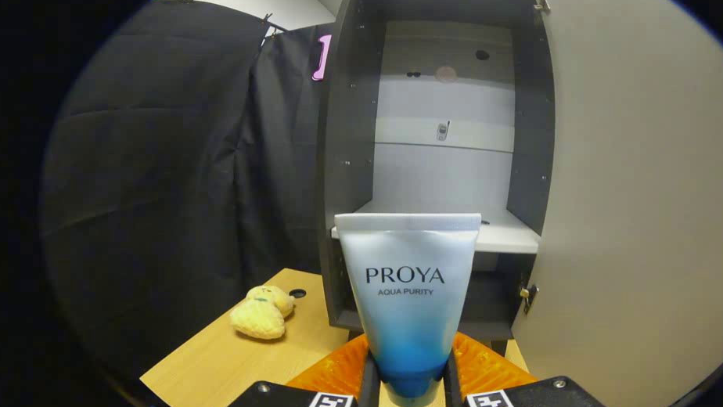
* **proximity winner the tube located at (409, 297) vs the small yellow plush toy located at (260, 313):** tube
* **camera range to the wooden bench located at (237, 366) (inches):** 15.2
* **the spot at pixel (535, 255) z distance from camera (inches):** 12.5
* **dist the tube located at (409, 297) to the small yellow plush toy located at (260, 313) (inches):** 21.2
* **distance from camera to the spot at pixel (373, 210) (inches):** 21.7
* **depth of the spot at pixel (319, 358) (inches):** 17.6
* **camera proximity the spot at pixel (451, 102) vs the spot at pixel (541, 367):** spot at pixel (541, 367)
